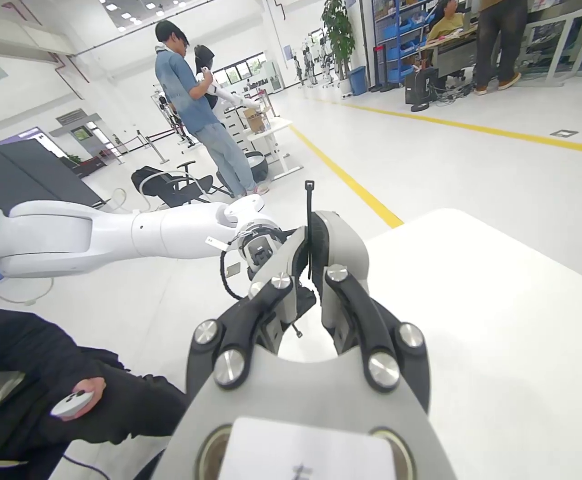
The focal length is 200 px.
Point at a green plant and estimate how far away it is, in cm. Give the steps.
Pixel: (334, 15)
Edges: (330, 41), (352, 34)
Size in pixels = √((352 - 330)² + (41 - 34)²) = 23 px
True size ≈ 46.2 cm
Distance = focal length × true size / size in pixels = 200 × 46.2 / 23 = 401.7 cm
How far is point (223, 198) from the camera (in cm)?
270.2
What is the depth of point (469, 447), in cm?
25.2
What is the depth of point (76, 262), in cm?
30.7
